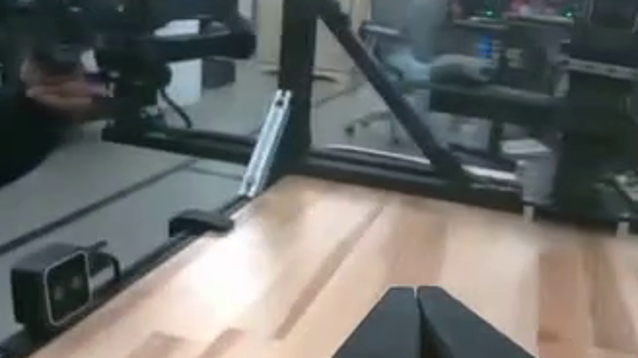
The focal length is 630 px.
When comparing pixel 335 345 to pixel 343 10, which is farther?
pixel 343 10

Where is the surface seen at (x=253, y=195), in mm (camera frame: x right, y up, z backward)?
(-73, -19, -726)

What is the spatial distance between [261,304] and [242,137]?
0.407 m

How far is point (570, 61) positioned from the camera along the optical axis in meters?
0.575

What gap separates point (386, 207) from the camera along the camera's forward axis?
730mm

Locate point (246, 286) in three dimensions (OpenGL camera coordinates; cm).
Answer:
(-6.0, -8.9, -52.3)

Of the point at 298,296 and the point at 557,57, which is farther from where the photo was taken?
the point at 557,57

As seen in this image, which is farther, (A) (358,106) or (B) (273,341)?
(A) (358,106)

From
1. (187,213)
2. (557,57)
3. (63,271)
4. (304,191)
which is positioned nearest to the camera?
(63,271)

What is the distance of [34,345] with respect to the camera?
41.9 cm

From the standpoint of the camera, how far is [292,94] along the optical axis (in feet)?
2.627

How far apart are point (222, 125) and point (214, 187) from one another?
177 millimetres

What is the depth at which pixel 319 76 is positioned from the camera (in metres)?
0.803

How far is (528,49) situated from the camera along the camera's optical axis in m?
0.594

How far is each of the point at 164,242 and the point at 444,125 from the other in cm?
36.6

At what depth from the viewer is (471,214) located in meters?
0.731

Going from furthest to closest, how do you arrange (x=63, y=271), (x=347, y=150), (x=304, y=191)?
(x=347, y=150) → (x=304, y=191) → (x=63, y=271)

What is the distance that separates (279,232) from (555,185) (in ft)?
1.108

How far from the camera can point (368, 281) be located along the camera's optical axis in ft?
1.810

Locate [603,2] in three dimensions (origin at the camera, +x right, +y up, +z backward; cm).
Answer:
(25.8, 15.9, -56.3)

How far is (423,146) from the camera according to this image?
0.774 meters

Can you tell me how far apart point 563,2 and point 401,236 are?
0.280 metres

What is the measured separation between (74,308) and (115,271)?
6.8cm
